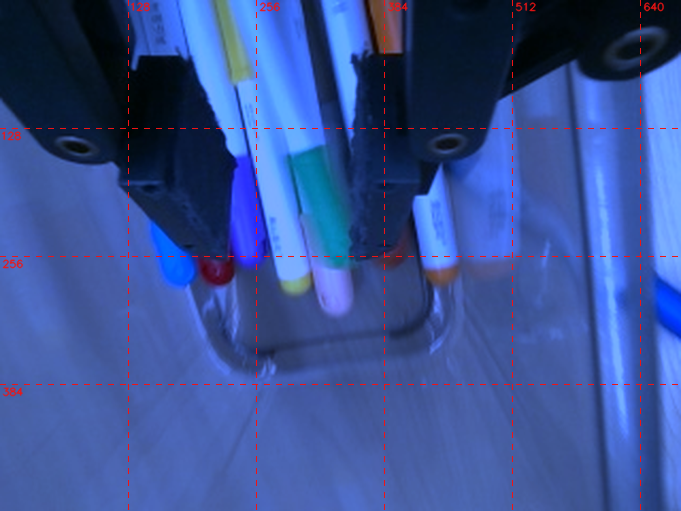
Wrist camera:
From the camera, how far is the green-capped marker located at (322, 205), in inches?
Around 7.0 in

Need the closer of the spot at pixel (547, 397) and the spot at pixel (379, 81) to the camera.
The spot at pixel (379, 81)

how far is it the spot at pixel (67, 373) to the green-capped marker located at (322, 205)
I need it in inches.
Around 6.9 in

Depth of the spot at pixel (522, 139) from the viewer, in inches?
Around 7.5 in

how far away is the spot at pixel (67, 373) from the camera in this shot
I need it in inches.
Around 9.6 in

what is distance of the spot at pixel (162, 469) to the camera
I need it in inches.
Around 9.9 in

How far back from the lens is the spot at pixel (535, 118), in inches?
Around 7.4 in

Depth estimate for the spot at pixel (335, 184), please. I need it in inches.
Around 6.9 in

